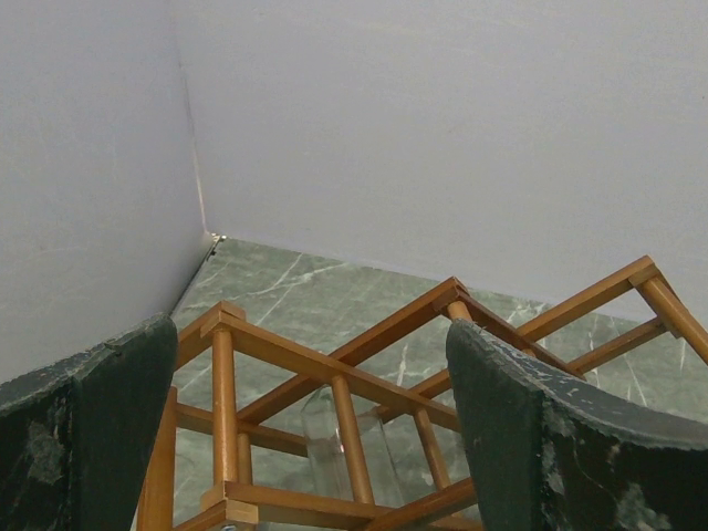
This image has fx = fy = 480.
**Please estimate how far the spot at pixel x=677, y=303 lies from the spot at pixel x=572, y=423. (in centimetres)**
32 centimeters.

**Please estimate how far the spot at pixel x=514, y=238 lies from the spot at pixel x=580, y=333. (in centimetres)**
15 centimeters.

**Please estimate how far the spot at pixel x=538, y=396 lies from the spot at pixel x=69, y=378. (in centimetres)**
9 centimeters.

**What's farther from the viewpoint: the spot at pixel x=69, y=378 or the spot at pixel x=580, y=333?**
The spot at pixel x=580, y=333.

**How far away from the viewer does the spot at pixel x=677, y=303 sit? (in centimetres)**
34 centimeters.

**Which is nearer in depth, the spot at pixel x=538, y=396 or the spot at pixel x=247, y=135?**
The spot at pixel x=538, y=396.

**Quick one: depth of the spot at pixel x=572, y=423? (in centimetres)**
8 centimeters.

